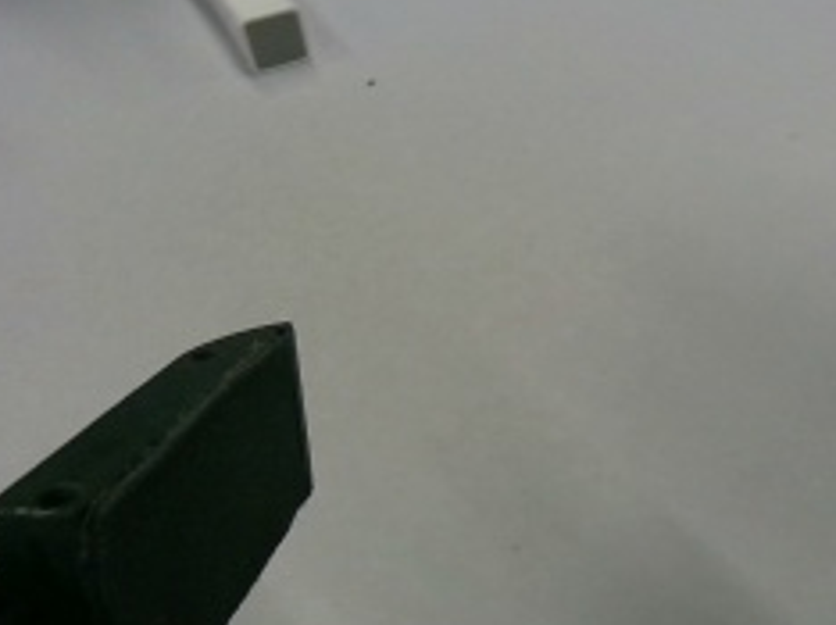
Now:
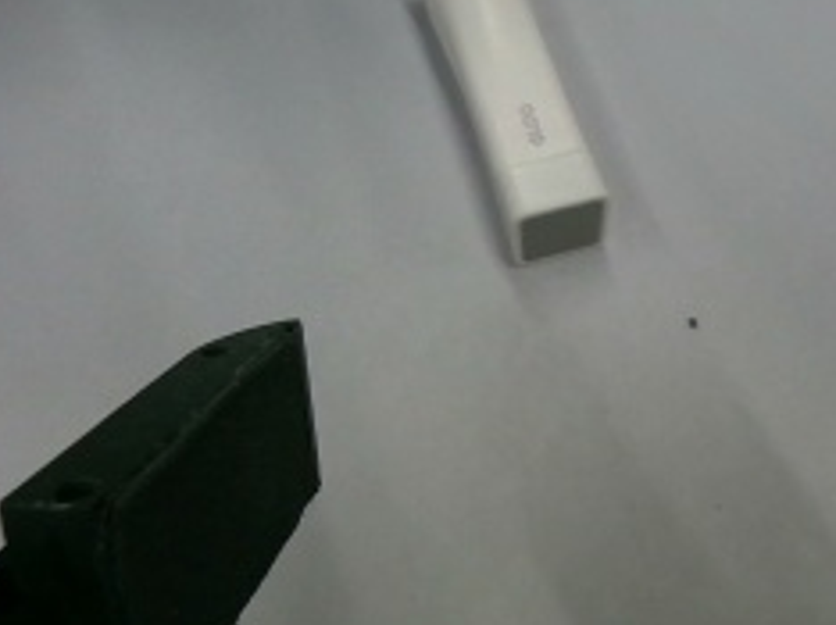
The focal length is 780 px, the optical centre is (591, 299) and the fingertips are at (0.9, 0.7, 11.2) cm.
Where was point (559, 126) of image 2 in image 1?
out of view
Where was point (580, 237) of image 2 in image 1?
[293, 51]
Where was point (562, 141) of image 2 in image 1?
out of view
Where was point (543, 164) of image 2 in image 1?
out of view
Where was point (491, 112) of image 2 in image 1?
out of view
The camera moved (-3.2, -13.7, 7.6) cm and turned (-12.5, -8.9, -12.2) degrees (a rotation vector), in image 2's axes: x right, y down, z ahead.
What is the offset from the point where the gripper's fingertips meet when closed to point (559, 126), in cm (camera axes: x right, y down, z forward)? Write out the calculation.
Match in image 1: out of view, so can't triangulate
Depth by eye: about 15.6 cm
Right of the camera = (x - centre x) * depth / focal length = (559 - 591) * 15.6 / 780 = -0.6 cm
Down from the camera = (y - centre y) * depth / focal length = (126 - 299) * 15.6 / 780 = -3.5 cm
Offset = (right, down, depth) - fingertips = (-0.6, -3.5, 15.6) - (0.9, 0.7, 11.2) = (-1.5, -4.2, 4.4) cm
Would closing now pinch that exact spot? no
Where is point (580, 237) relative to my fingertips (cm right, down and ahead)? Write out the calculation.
Match in image 1: (293, 51)
Lens distortion: small
Without the rotation = (293, 51) rotated by (12.5, 8.9, 12.2) degrees = (481, -188)
Shift in y = -188 - 237 = -425 px
Pixels from centre = -188 - 299 = -487 px
Depth = (focal length * move down - pixels from centre * move ahead) / shift = (780 * (-13.7) - (-487) * 7.6) / (-425) = (-10686 - (-3701.2)) / (-425) = -6984.8 / (-425) = 16.4 cm
Right of the camera = (x - centre x) * depth / focal length = (580 - 591) * 16.4 / 780 = -0.2 cm
Down from the camera = (y - centre y) * depth / focal length = (237 - 299) * 16.4 / 780 = -1.3 cm
Offset = (right, down, depth) - fingertips = (-0.2, -1.3, 16.4) - (0.9, 0.7, 11.2) = (-1.1, -2.0, 5.2) cm
Would closing now pinch that exact spot? no
